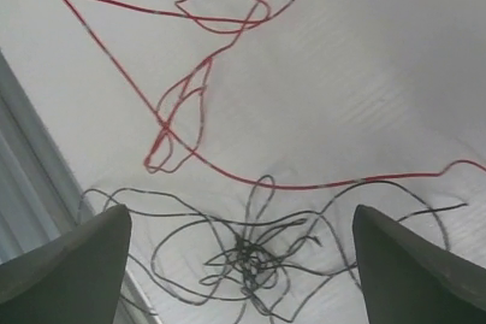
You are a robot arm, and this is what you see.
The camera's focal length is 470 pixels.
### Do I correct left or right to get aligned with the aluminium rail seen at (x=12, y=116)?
left

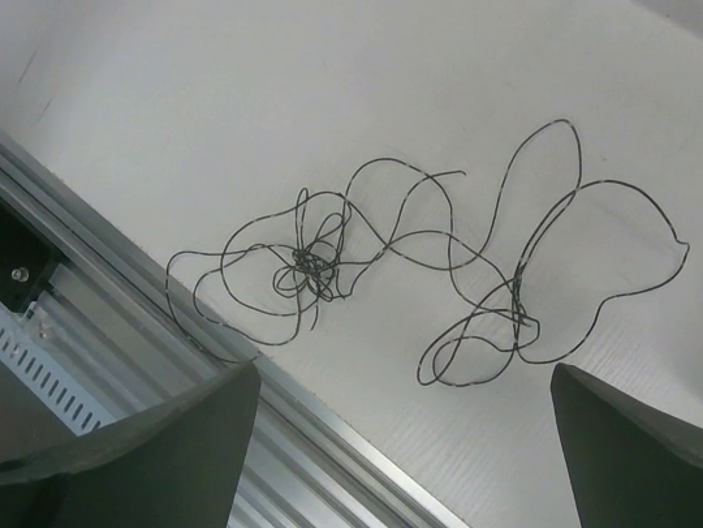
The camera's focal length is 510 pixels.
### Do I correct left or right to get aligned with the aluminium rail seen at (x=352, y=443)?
left

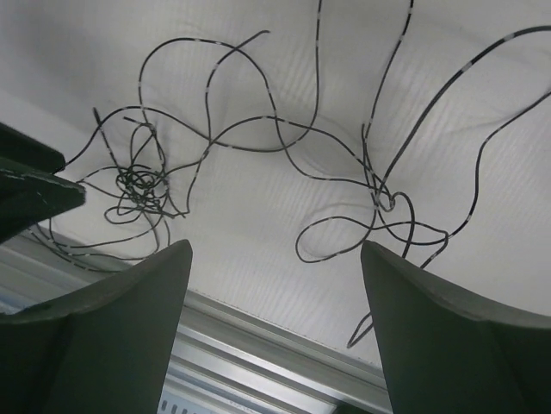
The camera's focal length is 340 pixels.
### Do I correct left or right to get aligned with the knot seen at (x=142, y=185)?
left

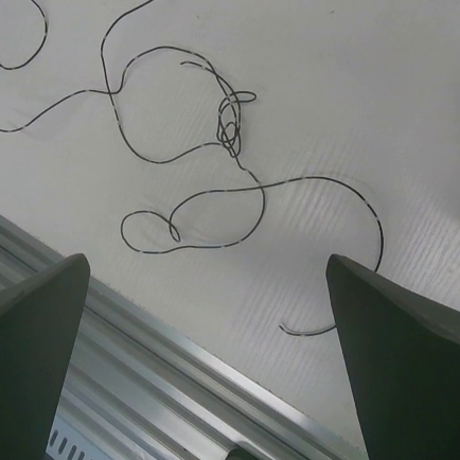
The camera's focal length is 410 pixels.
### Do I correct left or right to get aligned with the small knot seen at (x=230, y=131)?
right

